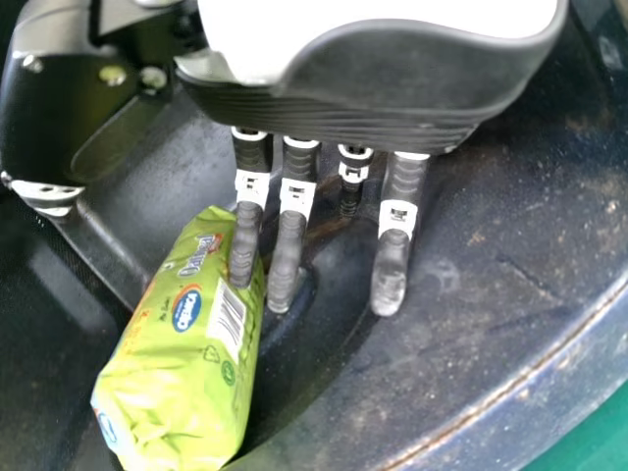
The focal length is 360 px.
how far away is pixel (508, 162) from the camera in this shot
~133 mm
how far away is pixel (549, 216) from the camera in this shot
~98 mm
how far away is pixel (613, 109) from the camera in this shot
~71 mm
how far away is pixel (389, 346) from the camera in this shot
~102 mm
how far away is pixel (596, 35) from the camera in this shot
~62 mm
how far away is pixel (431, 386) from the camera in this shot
~80 mm
